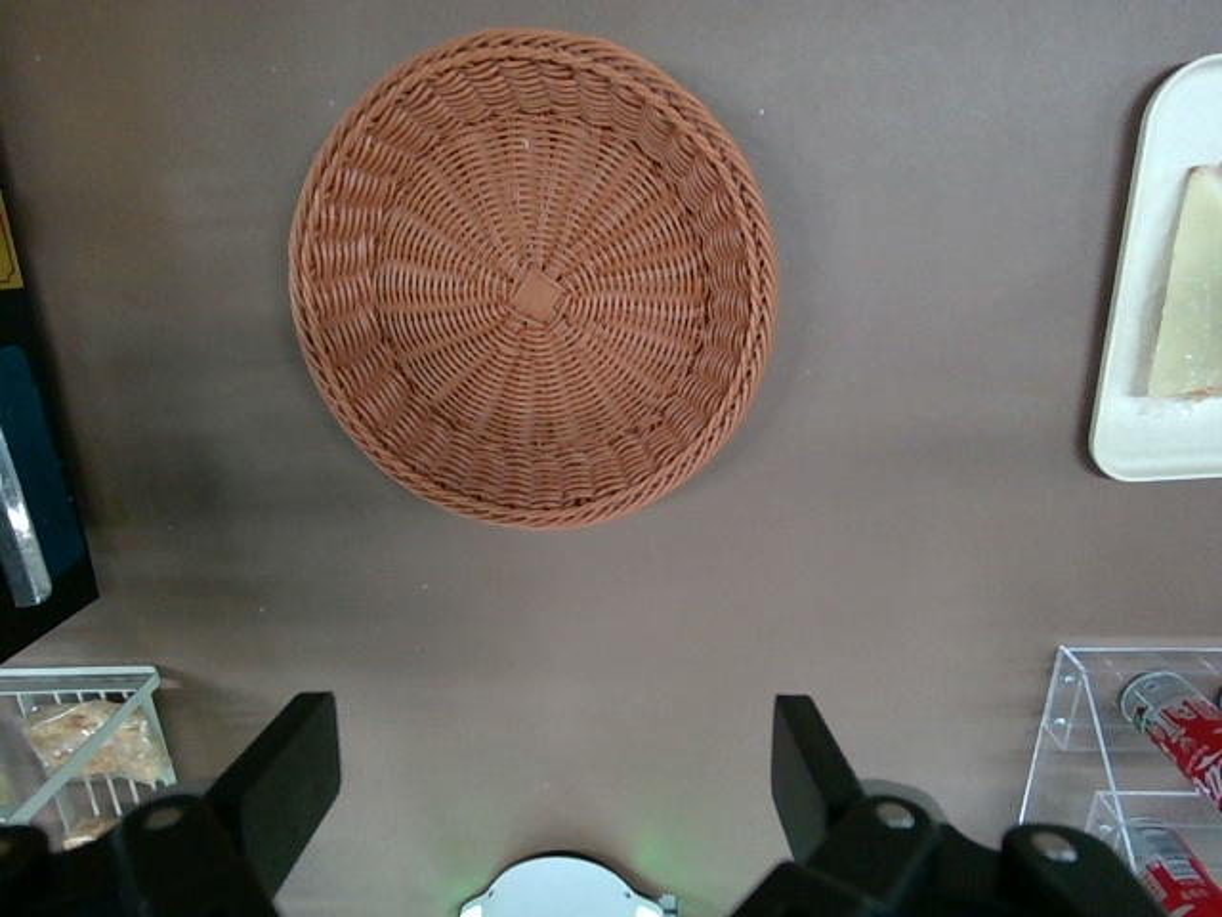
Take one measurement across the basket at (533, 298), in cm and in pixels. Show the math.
Real size ≈ 28.8 cm
Opposite edges: (291, 279), (774, 279)
Apparent size = 774 - 291 = 483 px
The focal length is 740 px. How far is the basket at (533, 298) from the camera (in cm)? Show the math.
Depth = focal length * real size / apparent size = 740 * 28.8 / 483 = 44.1 cm
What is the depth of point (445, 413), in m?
0.51
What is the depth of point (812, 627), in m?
0.58
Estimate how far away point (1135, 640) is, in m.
0.57
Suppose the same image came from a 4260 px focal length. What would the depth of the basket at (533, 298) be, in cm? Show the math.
Depth = focal length * real size / apparent size = 4260 * 28.8 / 483 = 254.0 cm
